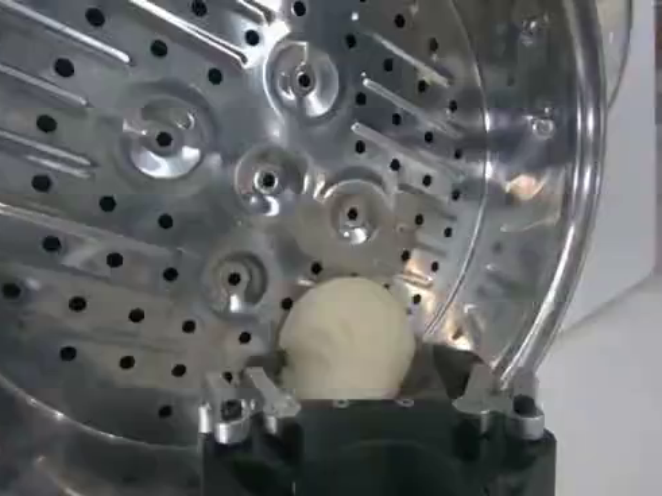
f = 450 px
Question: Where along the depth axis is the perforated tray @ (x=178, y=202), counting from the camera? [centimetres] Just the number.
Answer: 20.6

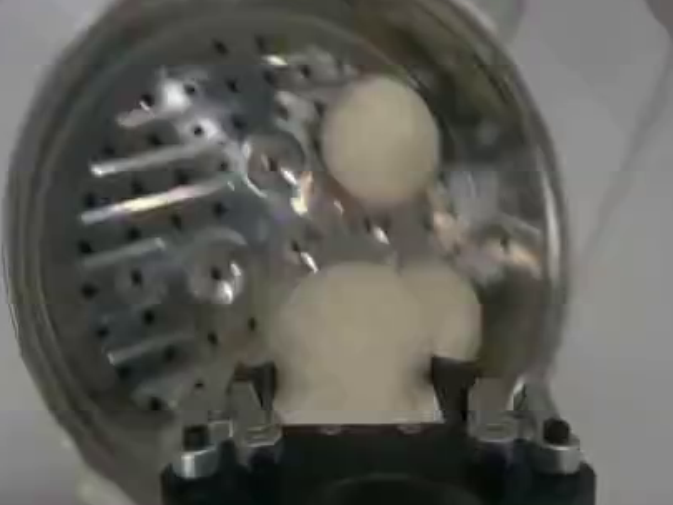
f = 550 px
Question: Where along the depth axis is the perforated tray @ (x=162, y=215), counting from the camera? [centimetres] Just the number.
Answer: 30.0

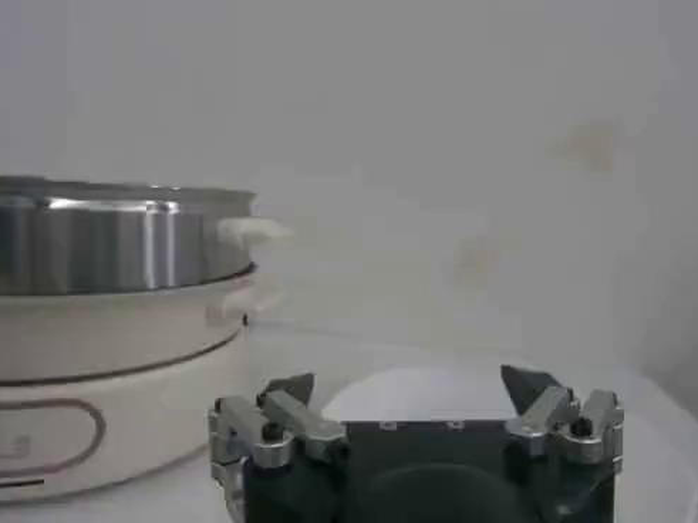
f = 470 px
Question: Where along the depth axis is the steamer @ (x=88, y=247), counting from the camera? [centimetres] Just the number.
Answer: 32.3

